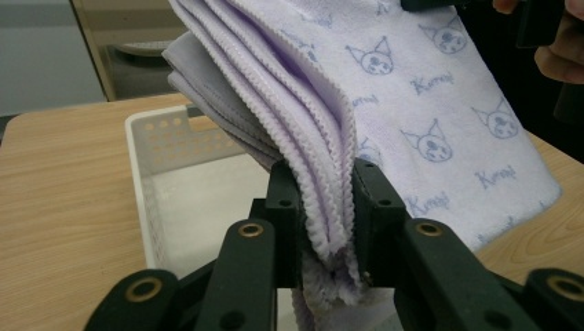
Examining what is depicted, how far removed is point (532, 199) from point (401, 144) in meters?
0.074

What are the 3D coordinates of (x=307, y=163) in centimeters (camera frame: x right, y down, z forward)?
(0.5, 0.0, 9.1)

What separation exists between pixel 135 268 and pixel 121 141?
202mm

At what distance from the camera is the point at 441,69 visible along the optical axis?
0.171m

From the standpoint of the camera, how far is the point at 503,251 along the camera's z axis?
341mm

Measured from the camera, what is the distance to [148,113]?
32.6 cm

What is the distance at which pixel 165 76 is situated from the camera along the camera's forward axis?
5.494ft

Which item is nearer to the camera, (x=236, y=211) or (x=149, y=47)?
(x=236, y=211)

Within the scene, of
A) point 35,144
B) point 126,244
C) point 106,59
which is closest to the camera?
point 126,244

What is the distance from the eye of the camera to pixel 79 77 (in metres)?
1.222

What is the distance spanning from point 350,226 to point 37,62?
1.471 meters

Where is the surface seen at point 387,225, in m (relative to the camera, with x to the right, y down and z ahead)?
(0.025, 0.016, 0.076)

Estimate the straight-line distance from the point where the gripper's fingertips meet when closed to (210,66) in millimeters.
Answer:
63

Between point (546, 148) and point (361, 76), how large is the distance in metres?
0.547

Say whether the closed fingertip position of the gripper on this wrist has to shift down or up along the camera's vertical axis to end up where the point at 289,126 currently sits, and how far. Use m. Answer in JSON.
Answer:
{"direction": "up", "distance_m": 0.018}

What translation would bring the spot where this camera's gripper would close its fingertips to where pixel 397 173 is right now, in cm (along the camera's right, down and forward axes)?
(3.4, -0.3, 1.2)

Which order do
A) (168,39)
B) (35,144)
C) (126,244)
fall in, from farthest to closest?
(168,39) > (35,144) > (126,244)

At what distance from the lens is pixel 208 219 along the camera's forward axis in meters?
0.328

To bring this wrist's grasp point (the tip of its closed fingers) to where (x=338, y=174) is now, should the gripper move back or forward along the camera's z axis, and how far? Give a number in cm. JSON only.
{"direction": "back", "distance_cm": 1.8}

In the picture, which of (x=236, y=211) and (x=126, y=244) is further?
(x=236, y=211)

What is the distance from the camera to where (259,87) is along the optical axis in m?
0.093

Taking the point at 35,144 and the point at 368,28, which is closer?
the point at 368,28

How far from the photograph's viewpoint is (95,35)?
3.846 ft

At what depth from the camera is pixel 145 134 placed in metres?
0.333

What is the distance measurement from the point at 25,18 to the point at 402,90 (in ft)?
4.538

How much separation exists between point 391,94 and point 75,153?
402 mm

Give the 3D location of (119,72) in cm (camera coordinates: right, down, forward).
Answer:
(-95.8, -51.6, 165.3)
